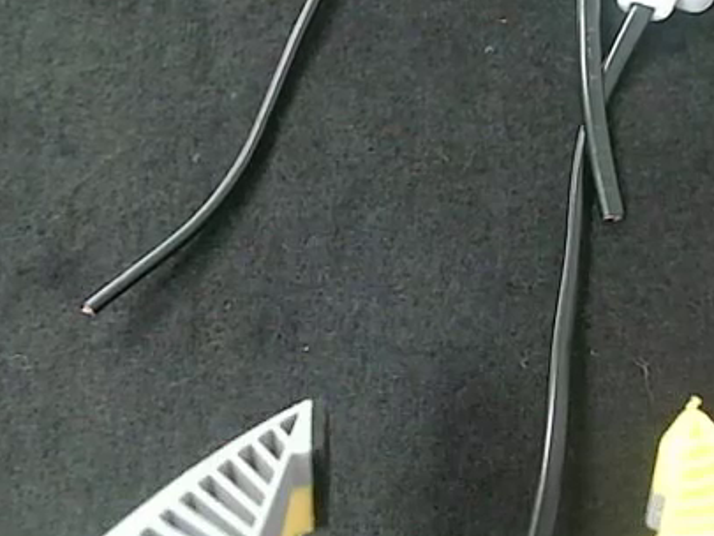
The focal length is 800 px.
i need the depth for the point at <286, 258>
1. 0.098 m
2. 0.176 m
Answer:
2. 0.176 m
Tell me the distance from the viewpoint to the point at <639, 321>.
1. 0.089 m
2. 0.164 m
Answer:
2. 0.164 m
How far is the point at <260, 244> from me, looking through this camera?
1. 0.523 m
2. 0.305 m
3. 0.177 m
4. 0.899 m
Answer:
3. 0.177 m
